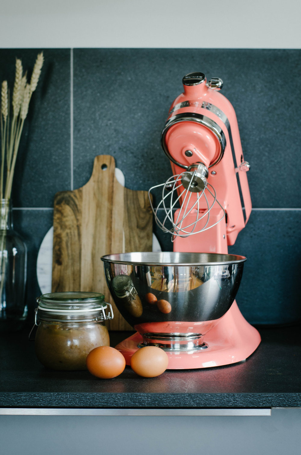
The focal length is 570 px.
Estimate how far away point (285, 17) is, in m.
1.139
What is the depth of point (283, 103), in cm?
115.2
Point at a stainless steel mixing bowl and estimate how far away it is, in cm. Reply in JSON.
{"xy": [172, 285], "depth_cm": 81.0}
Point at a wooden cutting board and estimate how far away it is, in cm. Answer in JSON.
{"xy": [98, 231], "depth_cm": 113.2}
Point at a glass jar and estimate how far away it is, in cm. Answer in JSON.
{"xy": [70, 328], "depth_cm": 83.3}
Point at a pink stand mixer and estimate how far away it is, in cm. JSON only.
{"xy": [195, 240], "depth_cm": 95.3}
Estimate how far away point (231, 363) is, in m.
0.869
